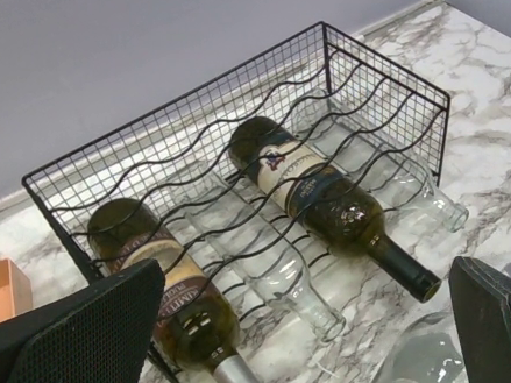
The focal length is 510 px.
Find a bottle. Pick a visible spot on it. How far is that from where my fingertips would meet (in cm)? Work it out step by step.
Where the fingertips would meet: at (304, 269), depth ≈ 14.9 cm
Bottle: at (196, 332), depth ≈ 44.1 cm
Forward = object depth - fingertip depth = 44.1 - 14.9 = 29.2 cm
Right of the fingertips ≈ -10.9 cm
Down from the fingertips ≈ 9.2 cm
Straight-line distance = √(forward² + right² + down²) = √(29.2² + (-10.9)² + 9.2²) = 32.5 cm
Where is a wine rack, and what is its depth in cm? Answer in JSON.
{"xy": [185, 141], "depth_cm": 68.9}
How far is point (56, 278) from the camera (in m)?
0.563
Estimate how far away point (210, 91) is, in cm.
74.3
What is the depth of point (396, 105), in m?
0.724
